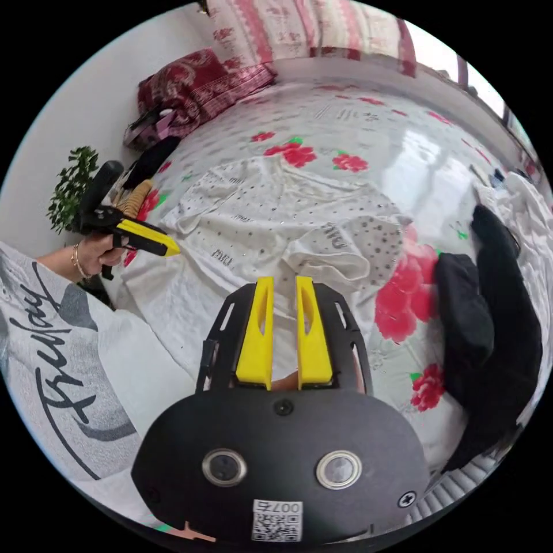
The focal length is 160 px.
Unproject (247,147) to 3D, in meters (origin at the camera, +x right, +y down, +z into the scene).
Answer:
(-0.084, -0.390, 0.364)

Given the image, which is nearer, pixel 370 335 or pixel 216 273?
pixel 370 335

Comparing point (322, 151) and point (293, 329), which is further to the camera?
point (322, 151)

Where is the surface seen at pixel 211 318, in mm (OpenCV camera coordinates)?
(-101, 54, 232)

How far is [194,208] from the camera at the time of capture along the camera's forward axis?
30.6 centimetres

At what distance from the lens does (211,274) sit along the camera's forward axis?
0.840ft

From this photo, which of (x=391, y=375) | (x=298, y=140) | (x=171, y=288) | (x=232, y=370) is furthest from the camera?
(x=298, y=140)

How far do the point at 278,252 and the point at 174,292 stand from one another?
0.20 m

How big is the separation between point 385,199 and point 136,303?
0.55 m

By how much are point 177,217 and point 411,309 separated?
468 mm

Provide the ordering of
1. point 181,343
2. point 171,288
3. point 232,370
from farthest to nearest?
1. point 171,288
2. point 181,343
3. point 232,370

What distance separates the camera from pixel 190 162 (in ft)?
1.38

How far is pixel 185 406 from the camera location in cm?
4.2

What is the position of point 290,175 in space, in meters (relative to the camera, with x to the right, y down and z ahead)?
(0.027, -0.218, 0.285)

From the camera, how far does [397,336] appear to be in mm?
171

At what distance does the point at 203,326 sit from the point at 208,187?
0.29 m

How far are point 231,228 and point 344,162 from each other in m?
0.28

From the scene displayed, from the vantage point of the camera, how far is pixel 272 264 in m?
0.24

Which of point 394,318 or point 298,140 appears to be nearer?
point 394,318

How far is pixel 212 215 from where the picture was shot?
0.29 meters

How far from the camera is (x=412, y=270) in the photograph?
188 millimetres

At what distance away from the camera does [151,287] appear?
0.28 meters

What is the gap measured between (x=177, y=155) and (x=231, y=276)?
26.79 inches
